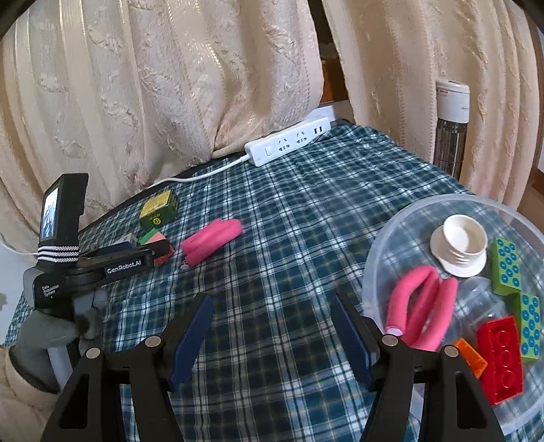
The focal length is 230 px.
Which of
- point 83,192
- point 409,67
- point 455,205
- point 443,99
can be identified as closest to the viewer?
point 83,192

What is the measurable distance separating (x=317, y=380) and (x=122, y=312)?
24.1cm

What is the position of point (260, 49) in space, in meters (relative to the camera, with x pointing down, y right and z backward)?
(-0.317, -0.021, -0.326)

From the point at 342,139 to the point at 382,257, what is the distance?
328 mm

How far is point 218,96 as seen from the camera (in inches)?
15.42

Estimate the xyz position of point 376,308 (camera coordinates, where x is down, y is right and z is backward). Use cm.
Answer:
(5.6, 6.7, -12.6)

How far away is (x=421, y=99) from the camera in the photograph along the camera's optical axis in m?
0.351

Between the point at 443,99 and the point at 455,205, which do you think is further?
the point at 443,99

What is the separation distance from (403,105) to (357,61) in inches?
5.84

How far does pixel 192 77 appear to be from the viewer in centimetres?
34.3

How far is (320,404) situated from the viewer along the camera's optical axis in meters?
0.112

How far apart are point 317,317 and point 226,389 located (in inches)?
3.70

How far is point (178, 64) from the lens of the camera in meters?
0.311

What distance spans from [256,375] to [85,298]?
0.154m

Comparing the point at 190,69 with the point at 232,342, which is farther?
the point at 190,69

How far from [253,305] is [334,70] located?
534 mm

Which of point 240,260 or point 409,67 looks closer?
point 240,260

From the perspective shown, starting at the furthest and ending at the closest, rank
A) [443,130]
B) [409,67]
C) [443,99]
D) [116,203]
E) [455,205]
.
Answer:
[116,203]
[443,130]
[443,99]
[409,67]
[455,205]

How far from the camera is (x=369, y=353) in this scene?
2.50 inches

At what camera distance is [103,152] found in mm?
415

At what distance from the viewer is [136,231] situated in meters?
0.368

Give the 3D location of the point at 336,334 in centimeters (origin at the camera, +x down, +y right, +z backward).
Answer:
(8.6, 4.9, -15.1)

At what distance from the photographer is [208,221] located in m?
0.320
